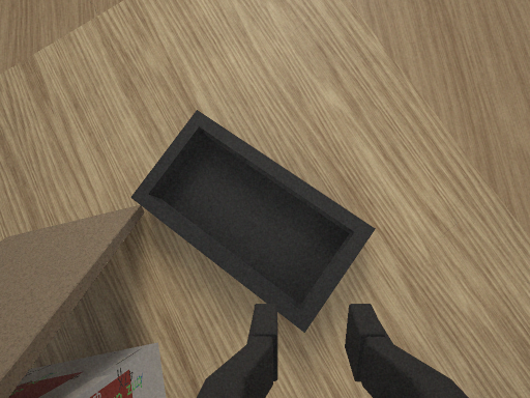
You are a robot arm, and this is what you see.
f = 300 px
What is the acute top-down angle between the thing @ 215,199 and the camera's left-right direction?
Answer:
Approximately 36 deg
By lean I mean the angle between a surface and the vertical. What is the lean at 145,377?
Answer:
Approximately 0 deg
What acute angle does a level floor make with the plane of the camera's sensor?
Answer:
Approximately 11 deg
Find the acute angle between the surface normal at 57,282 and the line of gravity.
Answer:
Approximately 55 deg
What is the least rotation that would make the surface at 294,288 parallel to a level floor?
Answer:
Approximately 0 deg
